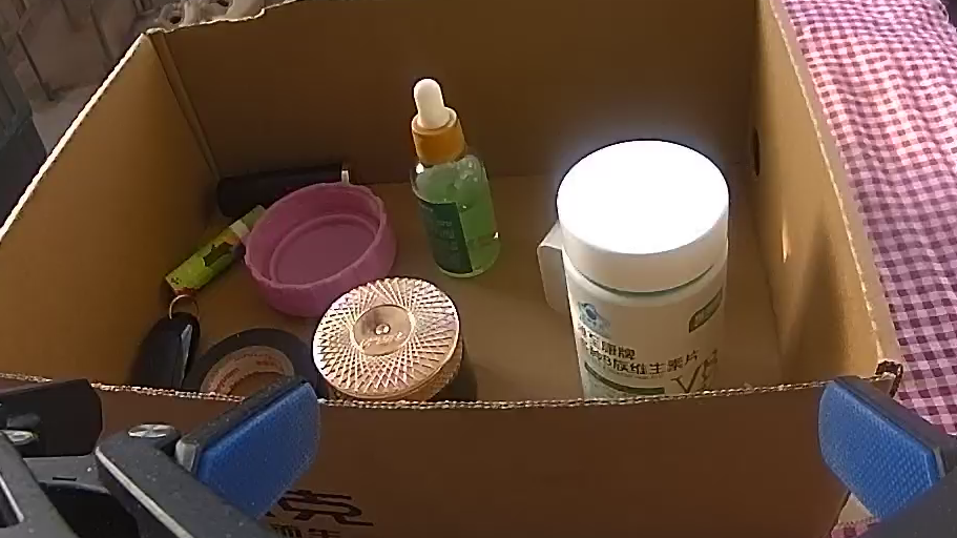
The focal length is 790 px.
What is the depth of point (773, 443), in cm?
18.7
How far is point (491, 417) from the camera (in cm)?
17.7
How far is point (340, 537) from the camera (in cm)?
24.2
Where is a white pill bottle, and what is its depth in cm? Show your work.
Pixel: (644, 207)
Edges: (565, 276), (726, 260)
Apparent size = √((726 - 565)² + (276 - 260)²) = 162 px
Actual size ≈ 4.7 cm
Distance = focal length × actual size / apparent size = 790 × 4.7 / 162 = 22.9 cm
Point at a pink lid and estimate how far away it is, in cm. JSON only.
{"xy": [324, 241], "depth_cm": 35.6}
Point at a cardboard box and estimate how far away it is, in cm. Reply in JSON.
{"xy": [552, 65], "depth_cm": 35.3}
